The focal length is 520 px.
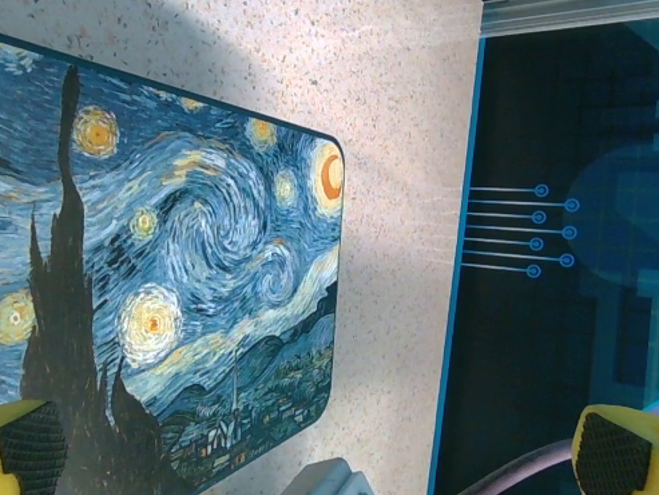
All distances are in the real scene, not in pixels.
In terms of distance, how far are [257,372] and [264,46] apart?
0.647ft

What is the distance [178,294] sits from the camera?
6.09 inches

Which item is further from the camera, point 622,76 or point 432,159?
point 622,76

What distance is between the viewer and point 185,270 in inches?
6.14

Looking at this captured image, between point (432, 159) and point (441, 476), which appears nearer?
point (432, 159)

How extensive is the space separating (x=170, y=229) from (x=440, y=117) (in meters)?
0.507

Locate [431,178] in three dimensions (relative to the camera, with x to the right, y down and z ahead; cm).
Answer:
(11.4, -7.8, 59.1)

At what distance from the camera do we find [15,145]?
0.354 ft

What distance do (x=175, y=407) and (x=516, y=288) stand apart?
0.644 meters

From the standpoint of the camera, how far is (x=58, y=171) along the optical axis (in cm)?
11.7

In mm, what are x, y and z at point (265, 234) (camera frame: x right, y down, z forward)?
(-24, -5, 190)

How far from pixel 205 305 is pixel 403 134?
37.8 centimetres

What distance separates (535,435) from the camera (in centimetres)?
68.9

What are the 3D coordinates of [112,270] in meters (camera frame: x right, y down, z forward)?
(-0.056, 0.006, 0.133)

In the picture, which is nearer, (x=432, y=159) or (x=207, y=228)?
(x=207, y=228)

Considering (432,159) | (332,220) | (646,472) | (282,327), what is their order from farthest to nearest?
(432,159), (332,220), (282,327), (646,472)

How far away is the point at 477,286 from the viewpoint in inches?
29.55

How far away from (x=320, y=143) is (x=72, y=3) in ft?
0.363

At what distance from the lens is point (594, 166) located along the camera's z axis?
70.1 cm

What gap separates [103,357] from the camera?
0.437 ft

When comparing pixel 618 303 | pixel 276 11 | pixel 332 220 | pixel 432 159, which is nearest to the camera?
pixel 332 220

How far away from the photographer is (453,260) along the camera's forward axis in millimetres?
692

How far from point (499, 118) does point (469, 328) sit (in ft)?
1.013
